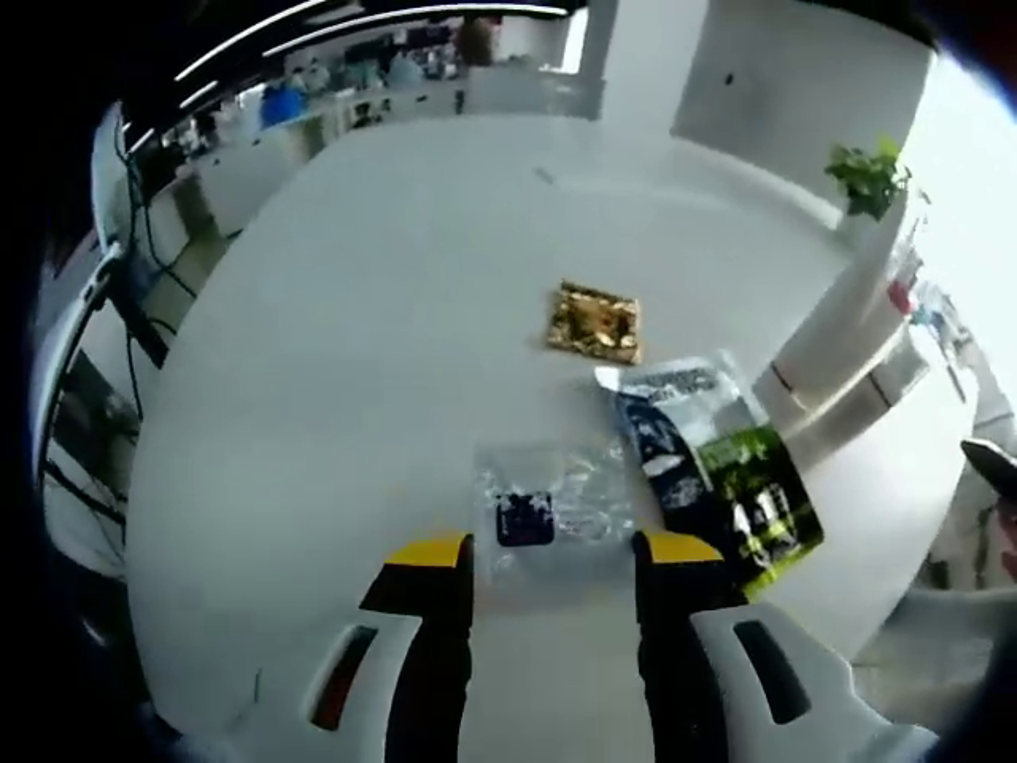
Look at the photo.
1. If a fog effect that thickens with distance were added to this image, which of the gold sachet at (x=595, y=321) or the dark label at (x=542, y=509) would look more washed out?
the gold sachet
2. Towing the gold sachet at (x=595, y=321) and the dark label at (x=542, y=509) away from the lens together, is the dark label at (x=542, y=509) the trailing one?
yes
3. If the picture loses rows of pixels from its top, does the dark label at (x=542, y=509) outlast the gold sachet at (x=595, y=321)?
yes
